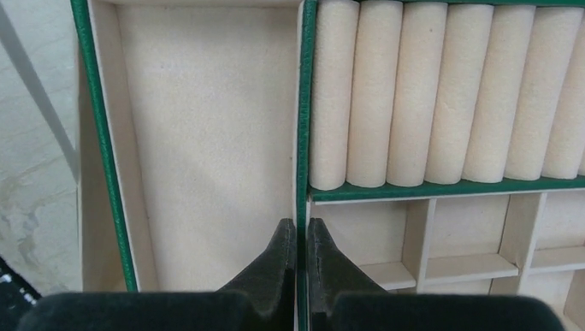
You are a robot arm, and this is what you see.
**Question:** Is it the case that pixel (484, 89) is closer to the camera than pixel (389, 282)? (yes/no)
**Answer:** Yes

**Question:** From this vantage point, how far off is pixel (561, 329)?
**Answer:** 31 millimeters

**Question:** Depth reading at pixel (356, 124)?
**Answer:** 124 millimeters

